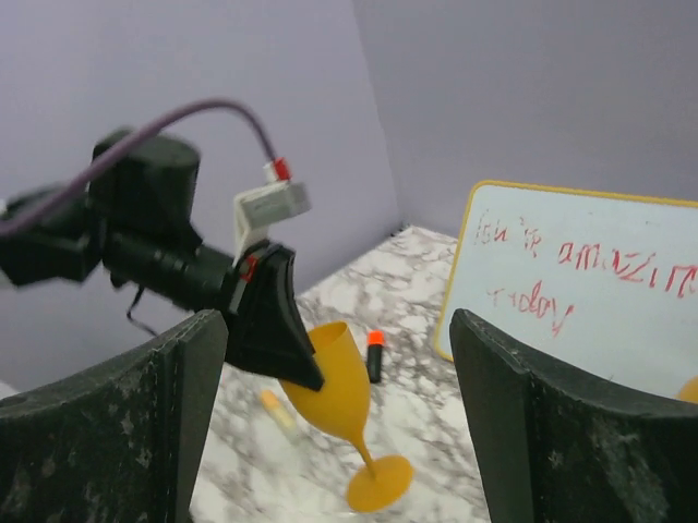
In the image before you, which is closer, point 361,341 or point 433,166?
point 361,341

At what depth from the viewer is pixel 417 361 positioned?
0.705 metres

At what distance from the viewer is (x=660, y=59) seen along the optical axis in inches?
19.60

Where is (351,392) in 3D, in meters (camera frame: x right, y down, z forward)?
(-0.001, 0.115, 0.385)

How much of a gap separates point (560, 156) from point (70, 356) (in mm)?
899

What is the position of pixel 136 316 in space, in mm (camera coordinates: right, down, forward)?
(-403, 97, 795)

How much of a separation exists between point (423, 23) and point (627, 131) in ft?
1.264

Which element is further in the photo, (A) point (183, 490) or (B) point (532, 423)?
(A) point (183, 490)

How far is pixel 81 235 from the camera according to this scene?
0.325 m

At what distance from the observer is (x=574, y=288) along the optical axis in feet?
1.806

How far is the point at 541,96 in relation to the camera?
642 mm

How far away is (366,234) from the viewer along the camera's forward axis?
1071 millimetres

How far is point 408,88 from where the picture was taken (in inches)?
33.88

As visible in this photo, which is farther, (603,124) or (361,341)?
(361,341)

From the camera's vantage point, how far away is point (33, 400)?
7.3cm

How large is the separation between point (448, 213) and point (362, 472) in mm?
659

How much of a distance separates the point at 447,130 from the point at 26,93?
0.695 meters

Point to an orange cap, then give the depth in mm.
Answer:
(376,338), 751 mm

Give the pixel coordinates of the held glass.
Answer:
(333, 381)
